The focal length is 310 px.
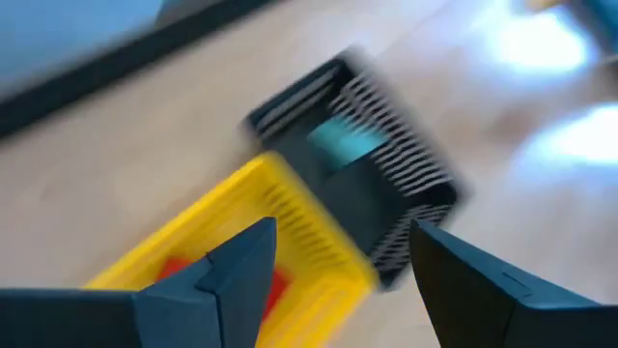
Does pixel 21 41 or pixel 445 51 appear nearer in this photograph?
pixel 21 41

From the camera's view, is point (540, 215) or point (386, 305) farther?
point (540, 215)

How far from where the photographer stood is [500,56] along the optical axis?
401 millimetres

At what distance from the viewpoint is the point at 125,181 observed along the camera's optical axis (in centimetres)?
23.1

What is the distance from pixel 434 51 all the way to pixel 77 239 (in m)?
0.392

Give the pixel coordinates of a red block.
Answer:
(275, 287)

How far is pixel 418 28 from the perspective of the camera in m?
0.370

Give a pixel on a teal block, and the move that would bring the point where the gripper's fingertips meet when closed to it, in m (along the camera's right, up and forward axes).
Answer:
(345, 142), offset (0.019, 0.049, 0.163)

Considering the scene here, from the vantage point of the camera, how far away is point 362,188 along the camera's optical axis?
0.291 meters

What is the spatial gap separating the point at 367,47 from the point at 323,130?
0.122 metres

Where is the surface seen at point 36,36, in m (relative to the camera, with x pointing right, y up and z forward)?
(-0.221, 0.113, 0.248)

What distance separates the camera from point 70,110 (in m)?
0.228

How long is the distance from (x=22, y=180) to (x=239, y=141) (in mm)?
151

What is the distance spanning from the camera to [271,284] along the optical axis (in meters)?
0.236

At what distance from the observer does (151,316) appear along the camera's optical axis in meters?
0.039

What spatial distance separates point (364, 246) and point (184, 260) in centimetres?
14.7

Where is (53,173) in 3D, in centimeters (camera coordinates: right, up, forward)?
(-18.2, 0.3, 21.7)

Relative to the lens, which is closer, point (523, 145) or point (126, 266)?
point (126, 266)

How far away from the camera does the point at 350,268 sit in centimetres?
22.1
